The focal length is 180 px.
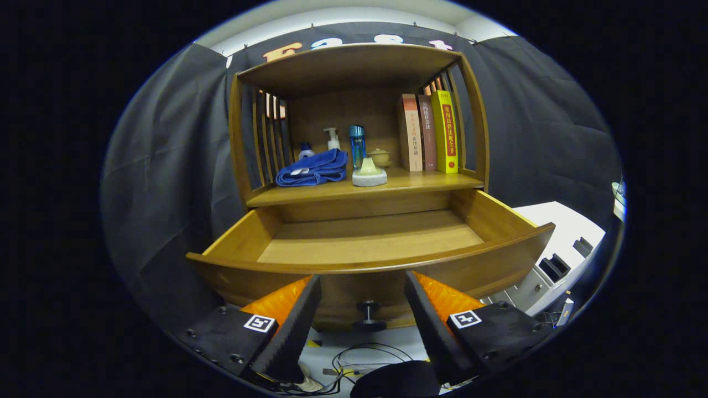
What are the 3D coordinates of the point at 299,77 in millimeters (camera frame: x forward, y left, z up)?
(375, 176, 437)

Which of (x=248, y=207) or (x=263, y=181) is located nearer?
(x=248, y=207)

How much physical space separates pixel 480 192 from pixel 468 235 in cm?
11.6

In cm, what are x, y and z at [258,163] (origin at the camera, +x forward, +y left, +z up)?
(42.8, 27.4, 13.3)

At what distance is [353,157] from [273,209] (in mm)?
345

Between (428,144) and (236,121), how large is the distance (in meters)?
0.52

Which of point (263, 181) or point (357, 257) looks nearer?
point (357, 257)

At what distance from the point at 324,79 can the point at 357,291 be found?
0.64 meters

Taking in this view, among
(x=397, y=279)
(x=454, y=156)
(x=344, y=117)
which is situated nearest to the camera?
(x=397, y=279)

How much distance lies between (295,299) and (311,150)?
2.075 feet

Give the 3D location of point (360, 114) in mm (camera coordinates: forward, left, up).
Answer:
(604, -5, 398)

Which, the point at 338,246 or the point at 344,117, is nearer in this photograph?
the point at 338,246

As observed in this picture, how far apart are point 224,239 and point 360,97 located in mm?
682

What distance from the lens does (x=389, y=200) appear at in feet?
1.58

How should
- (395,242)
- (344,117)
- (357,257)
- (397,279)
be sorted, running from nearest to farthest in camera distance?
(397,279)
(357,257)
(395,242)
(344,117)

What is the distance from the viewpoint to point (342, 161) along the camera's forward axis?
49.0 cm

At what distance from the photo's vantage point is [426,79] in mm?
458

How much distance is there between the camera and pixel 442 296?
0.319 feet

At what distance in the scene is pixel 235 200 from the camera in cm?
89.2

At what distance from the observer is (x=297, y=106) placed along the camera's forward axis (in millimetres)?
586

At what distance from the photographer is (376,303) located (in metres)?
0.17

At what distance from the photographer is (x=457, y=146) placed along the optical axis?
420 millimetres

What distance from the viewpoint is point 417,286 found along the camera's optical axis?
11.4cm
